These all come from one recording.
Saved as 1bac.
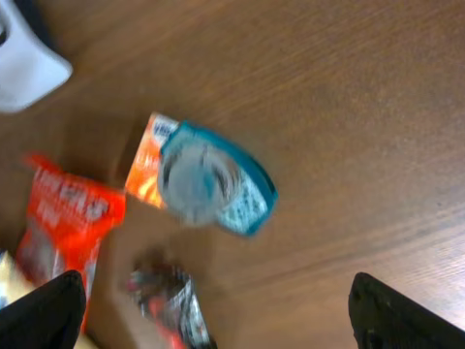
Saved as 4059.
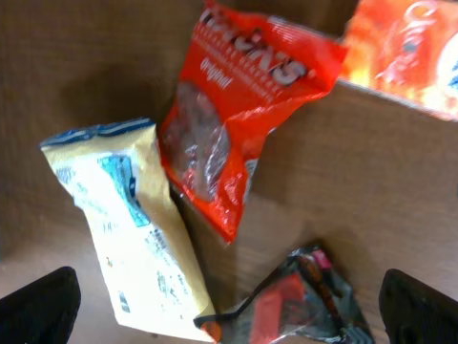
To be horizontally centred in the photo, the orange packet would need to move left.
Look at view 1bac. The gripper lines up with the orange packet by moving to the left.
